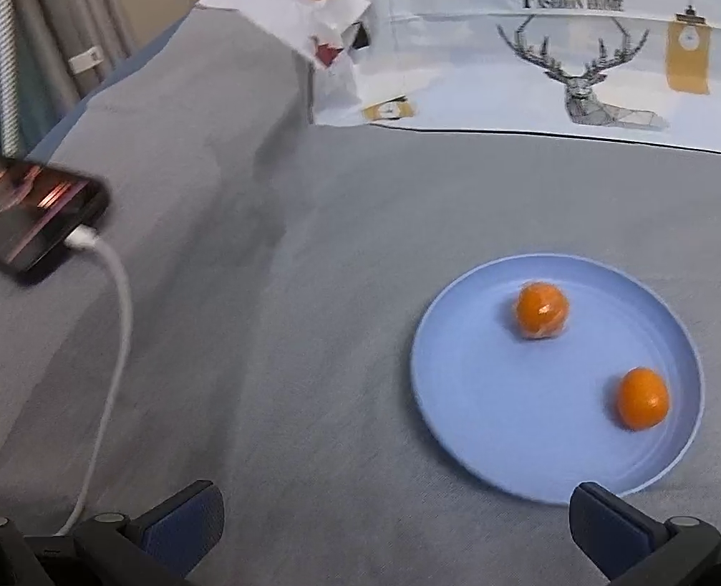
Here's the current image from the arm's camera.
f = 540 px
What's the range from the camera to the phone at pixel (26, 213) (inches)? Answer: The depth is 10.6 inches.
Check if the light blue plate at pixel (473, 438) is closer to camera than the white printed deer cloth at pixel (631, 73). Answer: yes
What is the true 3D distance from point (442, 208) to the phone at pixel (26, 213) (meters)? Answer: Looks like 0.336 meters.
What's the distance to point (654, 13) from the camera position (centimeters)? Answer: It's about 51.6 centimeters away.
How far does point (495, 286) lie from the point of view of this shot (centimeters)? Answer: Approximately 37.9 centimeters.
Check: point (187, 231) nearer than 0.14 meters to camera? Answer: no
